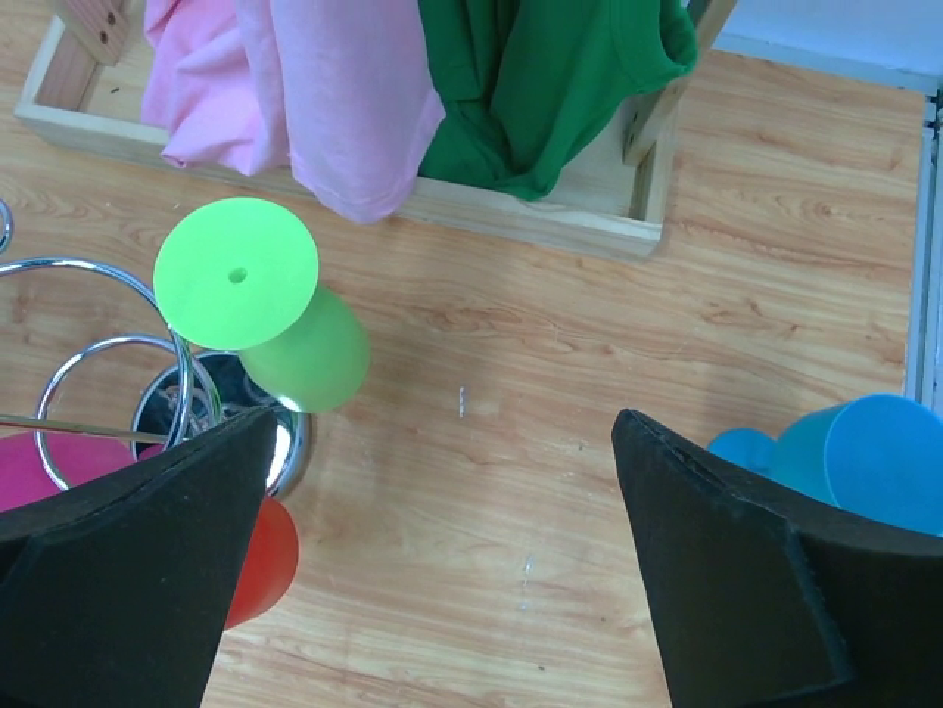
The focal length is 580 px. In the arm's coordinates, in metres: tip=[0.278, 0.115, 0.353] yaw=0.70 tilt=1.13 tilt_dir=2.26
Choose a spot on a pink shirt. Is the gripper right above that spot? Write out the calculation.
Pink shirt: at (316, 87)
Going straight down, the gripper lands at: (454, 479)
Gap right in the image ≈ -0.063 m
Gap up in the image ≈ 0.168 m
Image right, in the arm's axes = (cos(yaw), sin(yaw)) = (cos(0.70), sin(0.70)) = (0.765, 0.644)
Image up, in the arm's axes = (-sin(yaw), cos(yaw)) = (-0.644, 0.765)
Move = gap right · image right + gap up · image up = -0.063 · (0.765, 0.644) + 0.168 · (-0.644, 0.765) = (-0.156, 0.088) m
Target = tip + move = (0.278, 0.115) + (-0.156, 0.088) = (0.122, 0.203) m
Length of the move = √((-0.156)² + 0.088²) = 0.179 m
Lined up (within 0.02 m)? 0.179 ≥ 0.02, so no
